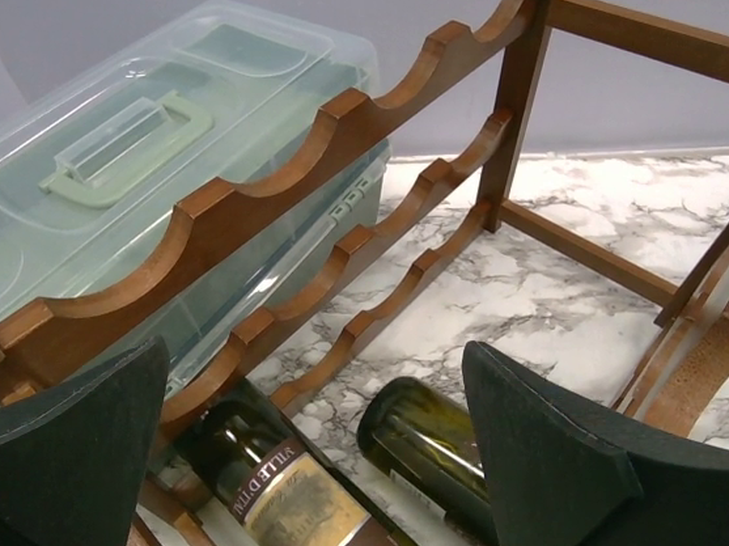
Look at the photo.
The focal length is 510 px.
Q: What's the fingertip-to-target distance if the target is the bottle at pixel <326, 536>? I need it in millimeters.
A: Roughly 210 millimeters.
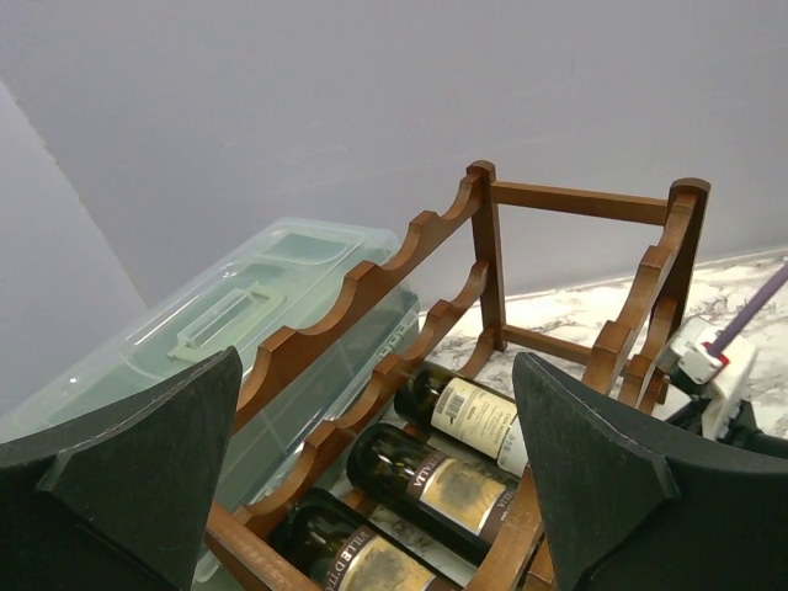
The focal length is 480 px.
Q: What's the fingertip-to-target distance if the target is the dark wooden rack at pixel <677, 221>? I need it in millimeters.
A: Roughly 353 millimeters.
